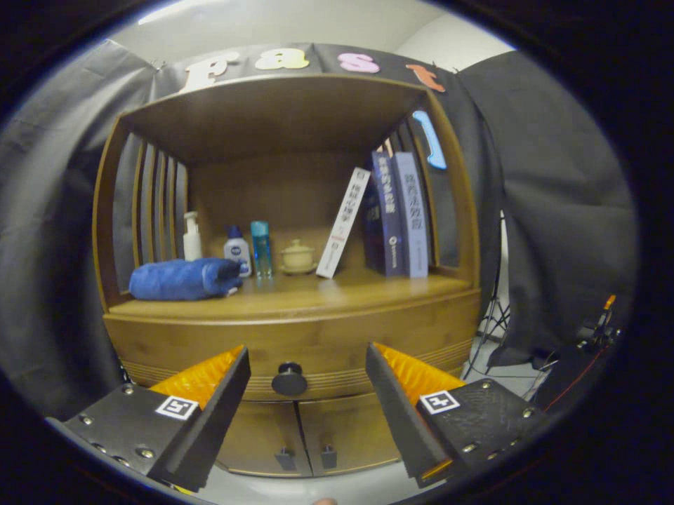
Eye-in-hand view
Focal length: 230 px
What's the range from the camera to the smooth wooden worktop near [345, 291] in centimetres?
I'd estimate 31.7 cm.
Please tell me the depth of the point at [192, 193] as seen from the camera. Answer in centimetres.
Around 52.2 cm.
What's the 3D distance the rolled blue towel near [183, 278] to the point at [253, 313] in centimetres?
Straight line: 12.9 cm.
